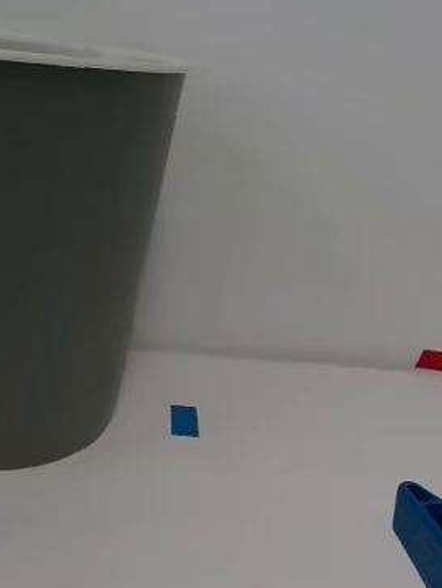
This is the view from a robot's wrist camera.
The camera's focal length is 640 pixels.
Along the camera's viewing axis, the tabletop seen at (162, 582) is 0.30 metres out.
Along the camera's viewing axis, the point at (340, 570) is 0.33 metres out.
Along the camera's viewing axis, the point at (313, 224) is 0.51 metres out.
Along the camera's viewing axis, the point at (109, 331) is 0.37 metres out.
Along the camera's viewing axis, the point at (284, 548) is 0.34 metres out.
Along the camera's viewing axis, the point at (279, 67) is 0.46 metres out.
